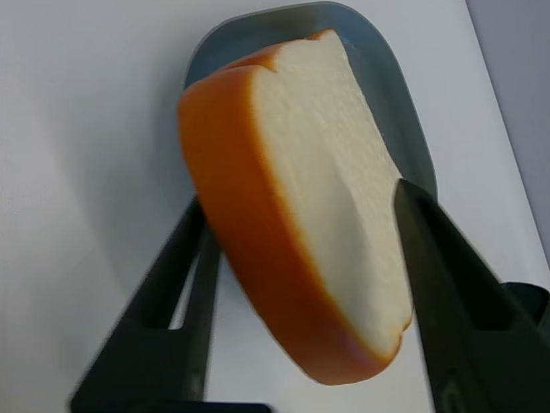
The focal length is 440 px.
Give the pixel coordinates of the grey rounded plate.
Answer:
(394, 96)

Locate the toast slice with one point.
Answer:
(307, 204)

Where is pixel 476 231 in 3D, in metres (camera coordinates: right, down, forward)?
(0.162, 0.020, 0.352)

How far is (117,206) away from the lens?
6.66 inches

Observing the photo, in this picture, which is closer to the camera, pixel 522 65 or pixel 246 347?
pixel 246 347

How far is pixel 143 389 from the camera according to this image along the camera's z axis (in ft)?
0.243

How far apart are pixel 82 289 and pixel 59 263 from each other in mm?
13

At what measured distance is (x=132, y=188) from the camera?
0.572ft

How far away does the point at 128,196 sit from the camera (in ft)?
0.567

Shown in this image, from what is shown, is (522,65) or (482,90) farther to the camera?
(482,90)

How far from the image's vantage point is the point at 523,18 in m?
0.321

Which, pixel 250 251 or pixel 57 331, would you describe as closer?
pixel 250 251

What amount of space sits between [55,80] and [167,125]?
0.151 feet

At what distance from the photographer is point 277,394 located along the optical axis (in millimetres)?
206

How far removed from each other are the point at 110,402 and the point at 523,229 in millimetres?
381

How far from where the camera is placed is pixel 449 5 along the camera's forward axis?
0.366 meters

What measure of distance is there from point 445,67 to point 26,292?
0.339m

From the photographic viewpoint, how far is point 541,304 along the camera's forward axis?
281 mm

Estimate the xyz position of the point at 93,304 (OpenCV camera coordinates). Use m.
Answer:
(-0.067, 0.036, 0.158)
